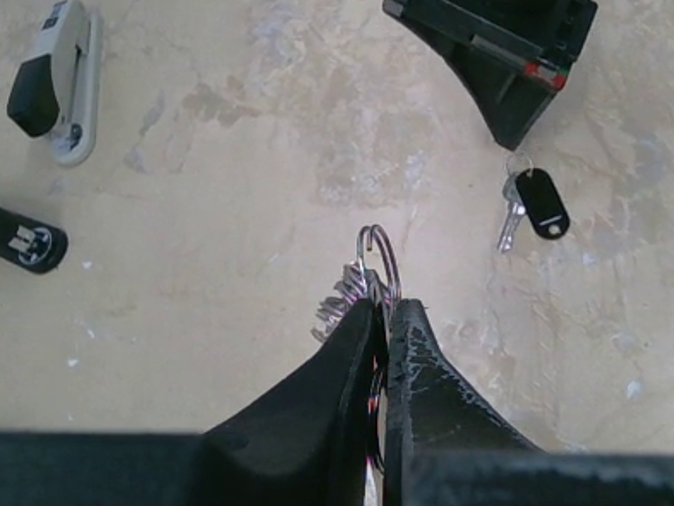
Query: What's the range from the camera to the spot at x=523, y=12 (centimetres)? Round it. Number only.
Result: 30
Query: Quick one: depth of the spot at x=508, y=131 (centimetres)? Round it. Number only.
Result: 38
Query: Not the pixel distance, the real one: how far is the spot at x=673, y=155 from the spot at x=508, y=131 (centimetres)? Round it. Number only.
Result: 10
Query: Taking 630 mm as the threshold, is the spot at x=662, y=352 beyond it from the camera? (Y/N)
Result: N.
